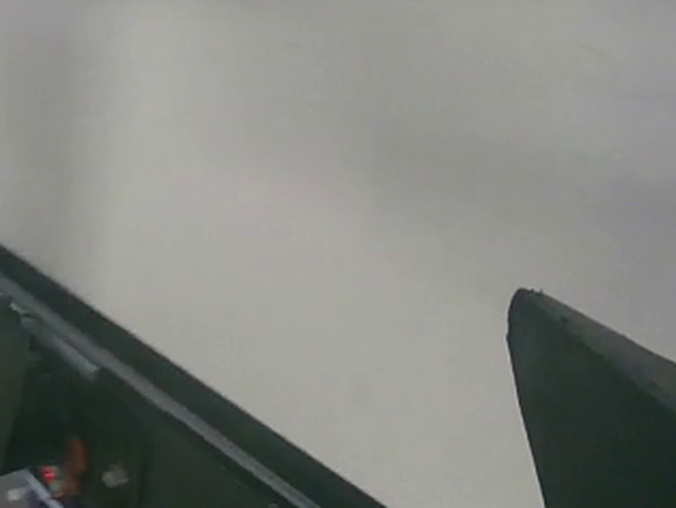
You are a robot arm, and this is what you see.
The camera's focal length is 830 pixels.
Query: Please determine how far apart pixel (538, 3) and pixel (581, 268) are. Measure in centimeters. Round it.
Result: Roughly 10 cm.
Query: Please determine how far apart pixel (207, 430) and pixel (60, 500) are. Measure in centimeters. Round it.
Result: Roughly 18 cm.
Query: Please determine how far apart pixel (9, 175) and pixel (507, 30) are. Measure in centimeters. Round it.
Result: Roughly 40 cm.
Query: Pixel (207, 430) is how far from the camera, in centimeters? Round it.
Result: That's 46 cm.
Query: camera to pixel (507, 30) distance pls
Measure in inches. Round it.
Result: Around 12 in.
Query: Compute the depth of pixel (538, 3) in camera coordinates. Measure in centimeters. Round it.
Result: Depth: 30 cm.
